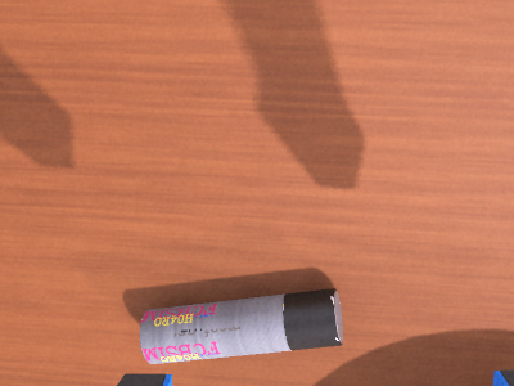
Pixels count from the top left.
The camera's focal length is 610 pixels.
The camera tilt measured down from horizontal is 61 degrees.
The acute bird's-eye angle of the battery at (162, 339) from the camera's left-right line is 13 degrees.
